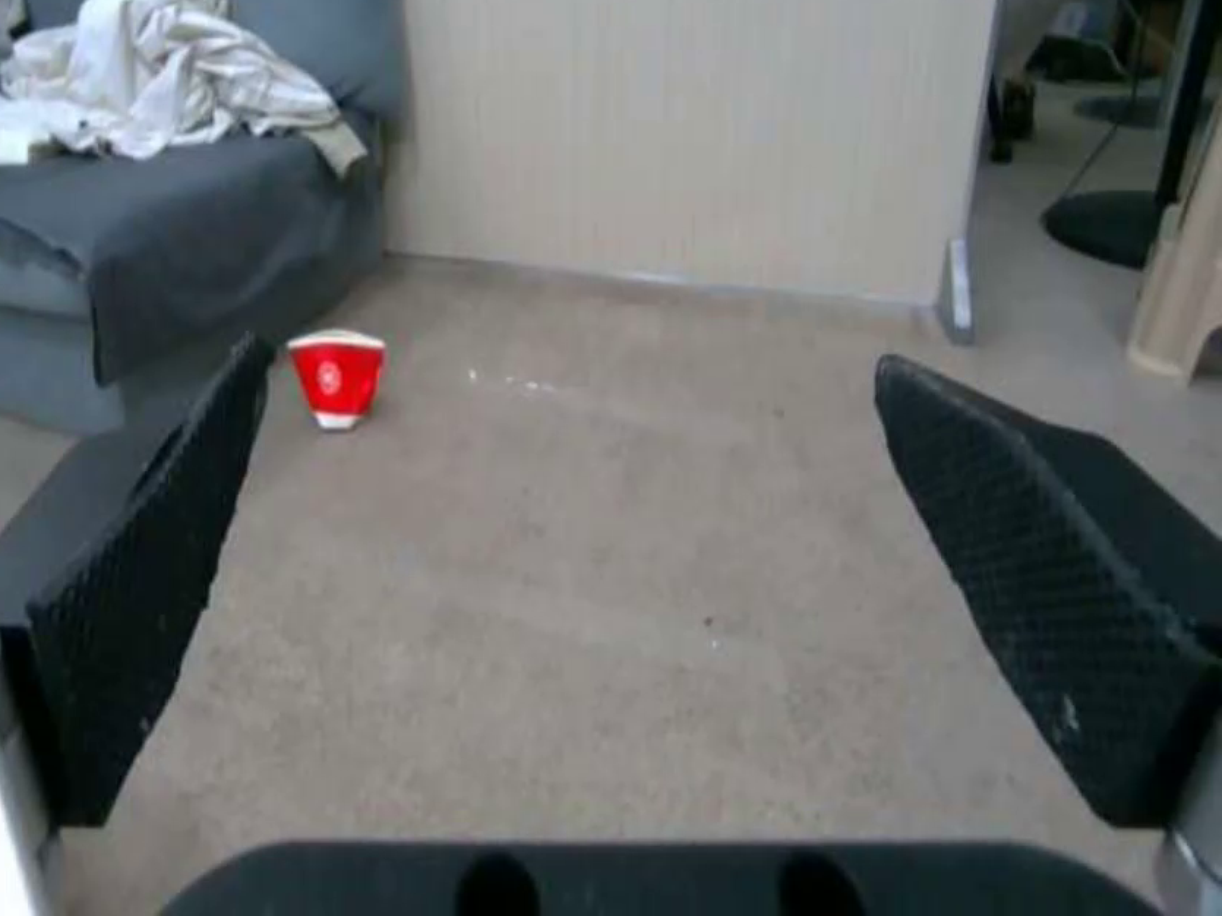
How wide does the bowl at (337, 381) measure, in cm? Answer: 13.1 cm.
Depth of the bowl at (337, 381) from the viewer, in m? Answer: 1.106 m.
